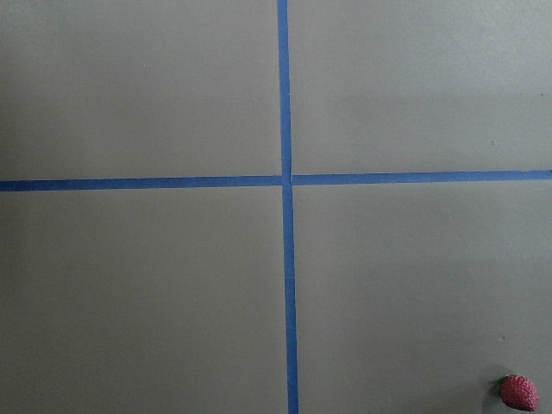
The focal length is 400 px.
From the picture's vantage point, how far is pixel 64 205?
1.225 feet

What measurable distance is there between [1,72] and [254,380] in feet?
1.23

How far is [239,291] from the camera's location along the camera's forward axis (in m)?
0.38

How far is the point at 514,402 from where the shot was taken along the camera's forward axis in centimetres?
36.2

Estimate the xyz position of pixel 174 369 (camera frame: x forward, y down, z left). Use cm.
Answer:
(37.3, 14.9, 9.5)

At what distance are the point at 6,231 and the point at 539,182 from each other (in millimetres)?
512

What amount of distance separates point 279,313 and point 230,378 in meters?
0.07

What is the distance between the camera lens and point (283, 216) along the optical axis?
0.38m

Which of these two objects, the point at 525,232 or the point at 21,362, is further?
the point at 525,232

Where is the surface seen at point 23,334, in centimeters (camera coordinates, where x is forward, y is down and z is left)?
(36.8, 11.5, 23.3)

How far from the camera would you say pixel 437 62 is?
0.39 metres

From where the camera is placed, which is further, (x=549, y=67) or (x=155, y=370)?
(x=549, y=67)

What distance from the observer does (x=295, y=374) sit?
378mm

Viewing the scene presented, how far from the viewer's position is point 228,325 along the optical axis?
0.38 meters

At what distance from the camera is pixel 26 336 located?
0.37m

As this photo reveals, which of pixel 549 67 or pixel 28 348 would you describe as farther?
pixel 549 67

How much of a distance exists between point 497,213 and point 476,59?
154 mm

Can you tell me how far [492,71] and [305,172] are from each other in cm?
21.2

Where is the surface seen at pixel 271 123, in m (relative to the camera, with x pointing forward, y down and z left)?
(0.384, -0.082, 0.005)

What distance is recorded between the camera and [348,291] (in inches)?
15.05

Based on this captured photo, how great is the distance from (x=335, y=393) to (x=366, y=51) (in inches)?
12.99
